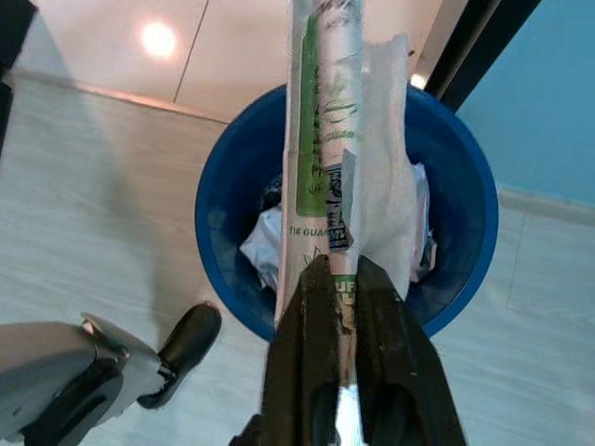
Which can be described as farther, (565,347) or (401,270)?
(565,347)

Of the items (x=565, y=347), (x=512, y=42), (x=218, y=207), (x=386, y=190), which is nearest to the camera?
(x=386, y=190)

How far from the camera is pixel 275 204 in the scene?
0.531 m

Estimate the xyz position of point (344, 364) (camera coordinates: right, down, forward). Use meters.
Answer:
(0.010, 0.033, 0.084)

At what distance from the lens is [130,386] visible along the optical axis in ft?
1.300

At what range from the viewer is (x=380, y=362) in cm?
7.0

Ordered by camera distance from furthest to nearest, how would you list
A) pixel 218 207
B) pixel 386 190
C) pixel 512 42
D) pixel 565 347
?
pixel 565 347, pixel 218 207, pixel 512 42, pixel 386 190

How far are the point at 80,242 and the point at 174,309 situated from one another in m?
0.206

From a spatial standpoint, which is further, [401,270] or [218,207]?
[218,207]

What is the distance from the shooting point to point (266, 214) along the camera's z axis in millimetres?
462

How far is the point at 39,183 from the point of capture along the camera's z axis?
68.0 centimetres

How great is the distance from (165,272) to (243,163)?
317mm

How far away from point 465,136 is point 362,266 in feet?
1.135

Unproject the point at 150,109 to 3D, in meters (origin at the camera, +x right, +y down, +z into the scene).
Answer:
(-0.275, -0.201, 0.694)

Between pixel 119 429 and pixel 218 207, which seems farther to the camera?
pixel 119 429

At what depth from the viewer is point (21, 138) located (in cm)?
69.9

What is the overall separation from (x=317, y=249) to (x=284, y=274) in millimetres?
17

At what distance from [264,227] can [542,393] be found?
517mm

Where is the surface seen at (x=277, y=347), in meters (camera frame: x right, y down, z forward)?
(-0.004, 0.025, 0.074)

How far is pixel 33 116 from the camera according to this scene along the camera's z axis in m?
0.706

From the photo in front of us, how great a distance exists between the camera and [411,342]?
0.074 metres

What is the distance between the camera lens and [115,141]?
0.685 meters

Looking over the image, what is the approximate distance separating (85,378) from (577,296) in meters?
0.697
